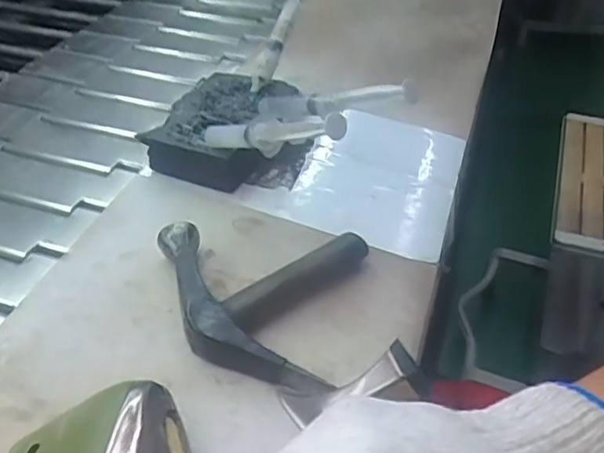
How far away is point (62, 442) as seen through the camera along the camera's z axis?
274 millimetres

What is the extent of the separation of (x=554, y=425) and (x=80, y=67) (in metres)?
0.712

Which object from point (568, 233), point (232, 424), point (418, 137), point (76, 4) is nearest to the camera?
point (232, 424)

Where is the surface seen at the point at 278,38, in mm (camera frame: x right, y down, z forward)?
(-20, -166, 529)

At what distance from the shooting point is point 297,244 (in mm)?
436

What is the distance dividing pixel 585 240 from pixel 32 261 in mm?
708

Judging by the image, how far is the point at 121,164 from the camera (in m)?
0.593

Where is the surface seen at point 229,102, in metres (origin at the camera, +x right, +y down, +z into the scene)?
(-0.063, -0.108, 0.522)

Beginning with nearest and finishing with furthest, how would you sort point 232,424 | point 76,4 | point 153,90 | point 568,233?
point 232,424 < point 153,90 < point 568,233 < point 76,4

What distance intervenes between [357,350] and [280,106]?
0.664ft

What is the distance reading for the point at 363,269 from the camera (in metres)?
0.407

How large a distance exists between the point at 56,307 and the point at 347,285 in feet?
0.609

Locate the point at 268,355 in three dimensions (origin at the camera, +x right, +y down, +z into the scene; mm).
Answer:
(-18, 71, 333)

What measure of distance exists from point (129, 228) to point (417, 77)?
16.07 inches

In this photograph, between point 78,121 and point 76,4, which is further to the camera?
point 76,4

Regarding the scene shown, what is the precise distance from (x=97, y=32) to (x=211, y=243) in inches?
21.78

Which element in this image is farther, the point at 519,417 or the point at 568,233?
the point at 568,233

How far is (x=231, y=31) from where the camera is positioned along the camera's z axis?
0.897 meters

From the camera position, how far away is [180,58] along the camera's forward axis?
0.774m

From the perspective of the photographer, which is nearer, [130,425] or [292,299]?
[130,425]

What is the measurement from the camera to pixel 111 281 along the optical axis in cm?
39.9

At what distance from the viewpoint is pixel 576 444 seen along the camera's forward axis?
19.6 cm

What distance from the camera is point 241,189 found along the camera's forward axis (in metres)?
0.478
